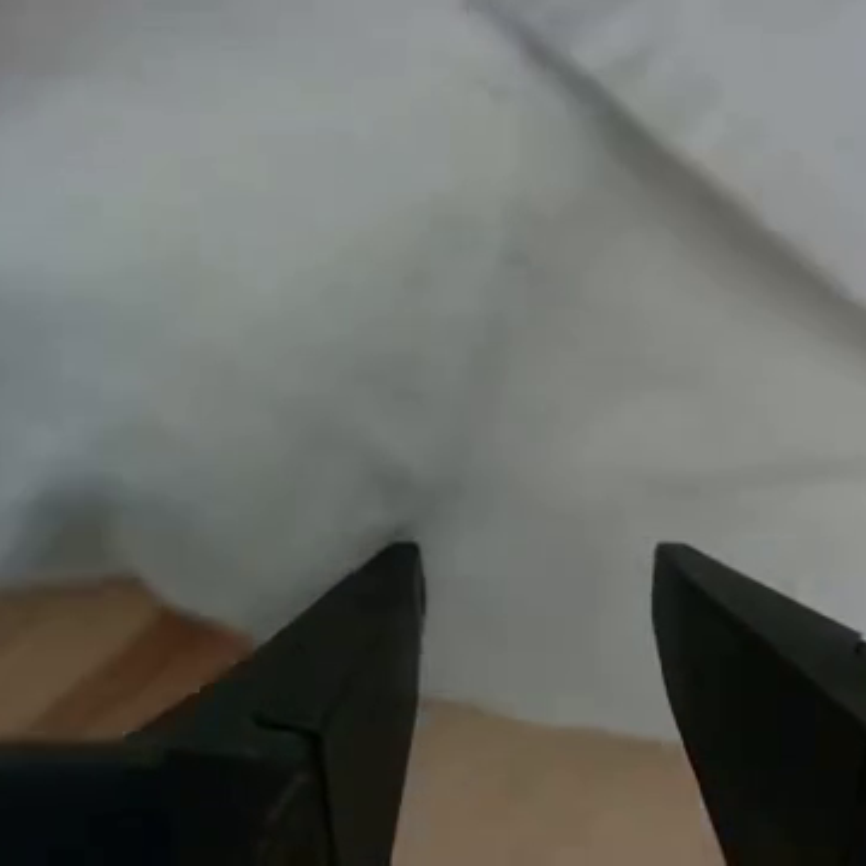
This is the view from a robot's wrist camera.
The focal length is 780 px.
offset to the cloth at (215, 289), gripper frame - Left by 45 mm, up by 39 mm, forward by 7 mm.
